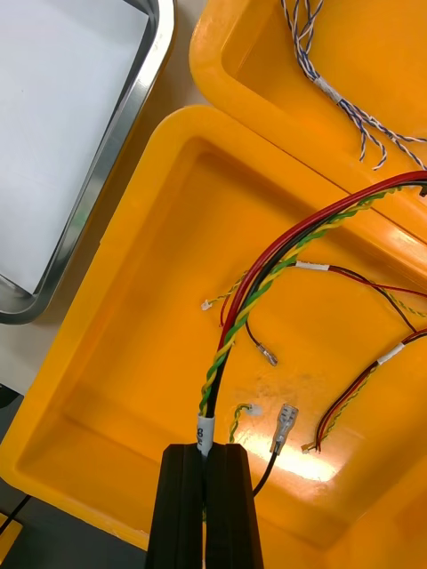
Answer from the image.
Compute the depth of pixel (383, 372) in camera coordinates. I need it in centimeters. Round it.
28 cm
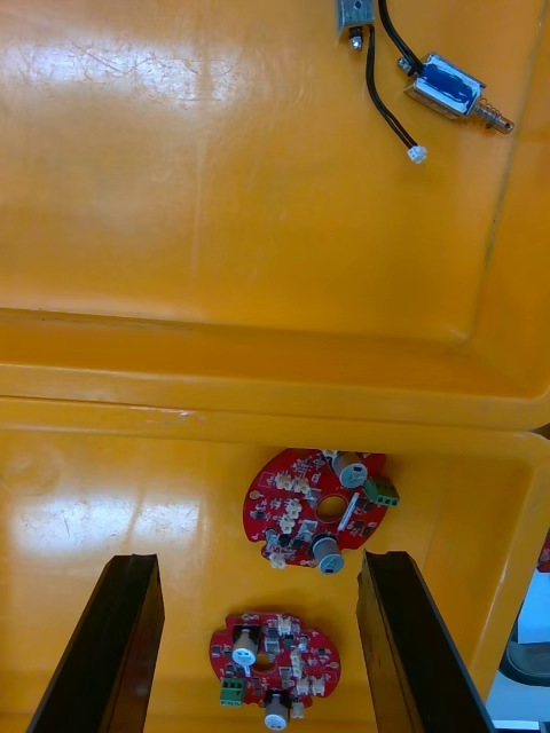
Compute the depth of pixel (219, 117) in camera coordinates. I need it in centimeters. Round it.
21 cm
